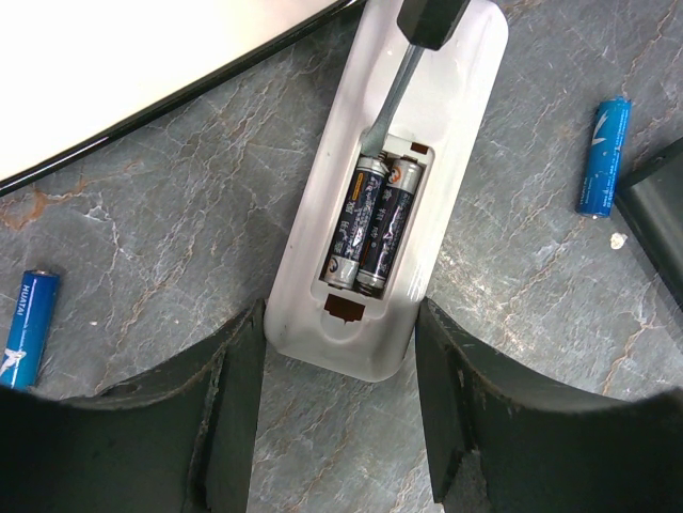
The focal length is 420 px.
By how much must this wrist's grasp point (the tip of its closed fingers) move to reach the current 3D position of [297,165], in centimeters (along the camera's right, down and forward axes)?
(-1.6, -5.3, 0.1)

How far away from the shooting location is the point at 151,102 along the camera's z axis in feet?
0.430

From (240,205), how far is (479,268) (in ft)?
0.300

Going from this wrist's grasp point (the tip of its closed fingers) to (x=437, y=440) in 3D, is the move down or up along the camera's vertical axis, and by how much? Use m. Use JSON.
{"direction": "down", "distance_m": 0.030}

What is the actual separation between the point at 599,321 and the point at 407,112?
0.111 metres

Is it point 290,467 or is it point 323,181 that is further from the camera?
point 290,467

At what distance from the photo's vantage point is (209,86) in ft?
0.454

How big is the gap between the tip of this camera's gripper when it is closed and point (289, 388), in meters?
0.035

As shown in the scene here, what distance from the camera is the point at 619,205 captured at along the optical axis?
0.156 metres

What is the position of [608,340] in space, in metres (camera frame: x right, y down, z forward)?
(0.103, 0.033, 0.163)

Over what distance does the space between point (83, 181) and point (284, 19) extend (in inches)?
3.48

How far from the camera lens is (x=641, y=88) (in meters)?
0.158

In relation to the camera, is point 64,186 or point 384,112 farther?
point 64,186

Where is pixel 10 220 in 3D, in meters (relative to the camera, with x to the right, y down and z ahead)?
(-0.118, -0.013, 0.144)

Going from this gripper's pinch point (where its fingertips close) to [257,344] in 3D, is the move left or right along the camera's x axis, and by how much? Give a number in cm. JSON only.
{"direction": "left", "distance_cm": 2.5}

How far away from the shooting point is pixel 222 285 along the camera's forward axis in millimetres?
151

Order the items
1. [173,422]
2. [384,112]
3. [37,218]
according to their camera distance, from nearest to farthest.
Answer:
1. [173,422]
2. [384,112]
3. [37,218]

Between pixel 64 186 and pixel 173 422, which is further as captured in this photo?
pixel 64 186

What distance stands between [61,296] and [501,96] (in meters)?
0.175

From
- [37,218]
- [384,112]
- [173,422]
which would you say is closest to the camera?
[173,422]

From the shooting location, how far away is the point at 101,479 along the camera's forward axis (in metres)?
0.052

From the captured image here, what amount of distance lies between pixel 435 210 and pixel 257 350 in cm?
7.1

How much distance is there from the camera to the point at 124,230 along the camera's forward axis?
14.7 centimetres

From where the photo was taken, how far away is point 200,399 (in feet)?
0.253

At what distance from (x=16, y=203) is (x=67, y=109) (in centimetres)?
4.2

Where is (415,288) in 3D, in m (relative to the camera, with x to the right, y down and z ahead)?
(0.022, 0.010, 0.138)

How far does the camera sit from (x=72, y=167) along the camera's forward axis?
14.5 cm
